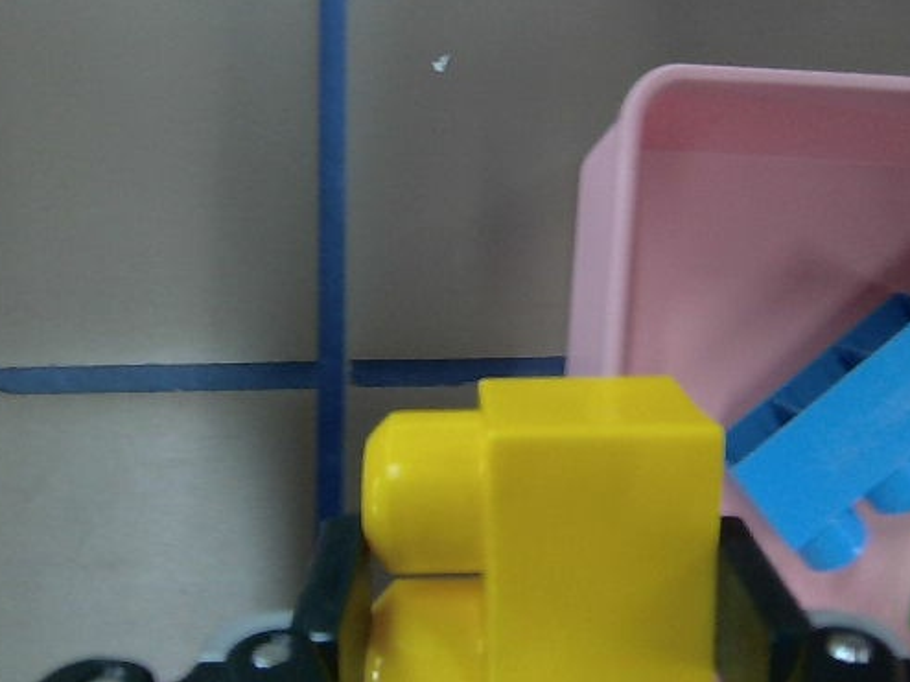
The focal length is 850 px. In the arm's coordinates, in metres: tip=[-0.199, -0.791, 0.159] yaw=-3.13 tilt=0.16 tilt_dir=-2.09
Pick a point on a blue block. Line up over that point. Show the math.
Blue block: pixel (839, 435)
Where the gripper would land: (544, 551)
Offset right in the picture ≈ 0.121 m
Offset up in the picture ≈ -0.005 m (as if seen from straight overhead; perspective puts the point's pixel above the landing spot)
Picture right, in the arm's axes = (cos(yaw), sin(yaw)) = (cos(-3.13), sin(-3.13)) = (-1.000, -0.012)
Picture up, in the arm's axes = (-sin(yaw), cos(yaw)) = (0.012, -1.000)
Move = offset right × picture right + offset up × picture up = 0.121 × (-1.000, -0.012) + (-0.005) × (0.012, -1.000) = (-0.121, 0.004) m
Target = tip + move = (-0.199, -0.791) + (-0.121, 0.004) = (-0.320, -0.787) m
Distance to move = √((-0.121)² + 0.004²) = 0.121 m
Lined up already (within 0.02 m)? 0.121 ≥ 0.02, so no
